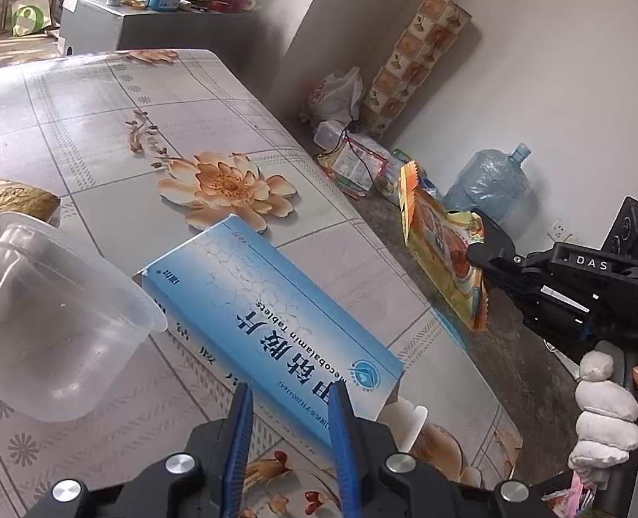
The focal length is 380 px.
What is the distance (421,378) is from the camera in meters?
0.24

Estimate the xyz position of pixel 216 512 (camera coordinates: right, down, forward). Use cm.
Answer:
(-2.0, 4.9, 5.9)

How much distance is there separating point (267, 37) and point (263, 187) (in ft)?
4.05

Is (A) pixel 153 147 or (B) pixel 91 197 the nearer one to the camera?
(B) pixel 91 197

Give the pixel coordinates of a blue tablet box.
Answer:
(265, 310)

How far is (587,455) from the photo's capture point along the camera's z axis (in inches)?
6.48

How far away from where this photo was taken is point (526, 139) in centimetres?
139.7

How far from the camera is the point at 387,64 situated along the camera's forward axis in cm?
143.3

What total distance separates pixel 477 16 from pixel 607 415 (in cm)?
170.8

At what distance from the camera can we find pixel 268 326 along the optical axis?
17.4 cm

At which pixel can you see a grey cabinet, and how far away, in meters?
[143, 22], 0.750 meters

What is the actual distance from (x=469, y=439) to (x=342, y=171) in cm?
121.6

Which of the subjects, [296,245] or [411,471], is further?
[296,245]

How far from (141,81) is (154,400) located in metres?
0.33

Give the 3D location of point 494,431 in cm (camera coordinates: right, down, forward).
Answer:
(13.5, 12.5, 24.0)

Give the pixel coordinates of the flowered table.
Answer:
(44, 114)

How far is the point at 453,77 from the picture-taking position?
4.838 ft

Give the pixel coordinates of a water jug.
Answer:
[485,182]

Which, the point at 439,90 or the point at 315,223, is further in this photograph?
the point at 439,90

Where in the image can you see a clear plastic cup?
[56,329]

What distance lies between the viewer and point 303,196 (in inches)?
12.44

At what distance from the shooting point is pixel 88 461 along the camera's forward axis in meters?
0.12
